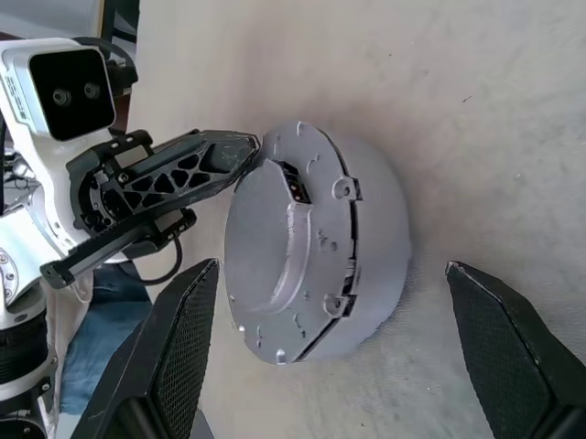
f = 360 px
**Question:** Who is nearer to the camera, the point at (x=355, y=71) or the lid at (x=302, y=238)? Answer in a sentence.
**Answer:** From the camera's viewpoint, the closer of the point at (x=355, y=71) and the lid at (x=302, y=238) is the lid at (x=302, y=238).

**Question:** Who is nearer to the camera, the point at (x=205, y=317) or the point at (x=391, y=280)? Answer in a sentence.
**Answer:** From the camera's viewpoint, the closer of the point at (x=205, y=317) and the point at (x=391, y=280) is the point at (x=205, y=317).

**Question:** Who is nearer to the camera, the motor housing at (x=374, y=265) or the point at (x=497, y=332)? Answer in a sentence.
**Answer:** From the camera's viewpoint, the closer of the motor housing at (x=374, y=265) and the point at (x=497, y=332) is the point at (x=497, y=332).

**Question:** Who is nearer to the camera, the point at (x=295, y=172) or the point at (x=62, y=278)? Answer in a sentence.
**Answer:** From the camera's viewpoint, the closer of the point at (x=295, y=172) and the point at (x=62, y=278) is the point at (x=295, y=172).

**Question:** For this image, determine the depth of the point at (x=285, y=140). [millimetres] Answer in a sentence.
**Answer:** Seen from the camera, the point at (x=285, y=140) lies at a depth of 137 mm.

